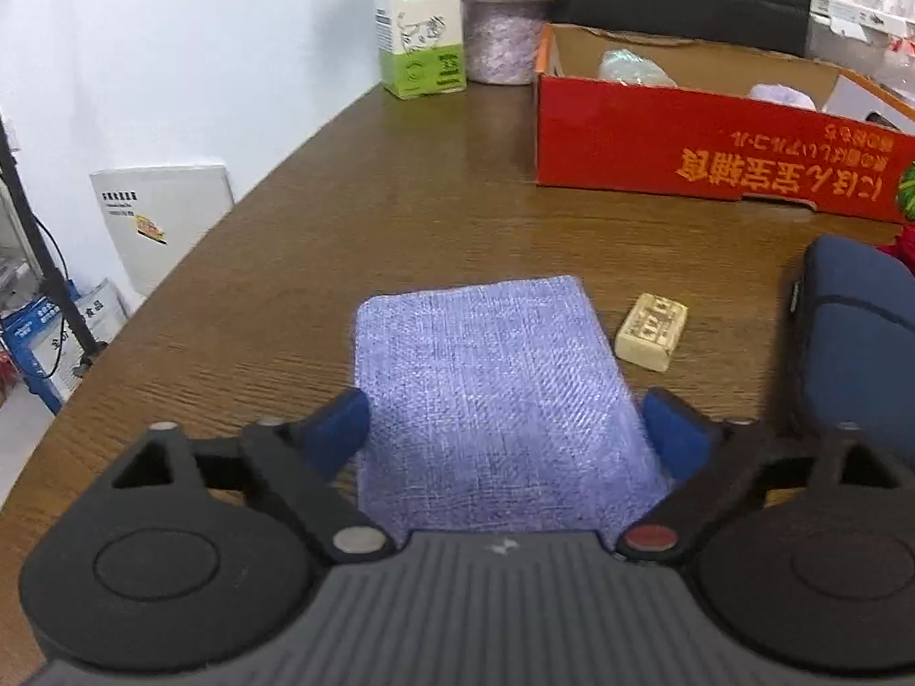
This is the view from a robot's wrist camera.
Does the folded purple cloth at pixel <496, 395> appear to the left or to the right of the dark blue case at pixel <863, 348> in the frame?

left

To reach the small tan block at pixel <651, 331>, which way would the folded purple cloth at pixel <496, 395> need to slide across the image, right or left?

right

If the robot picked up the small tan block at pixel <651, 331>, which way would it have to carry it in the image to reach the red cardboard box at pixel <710, 148>, down or up?

up

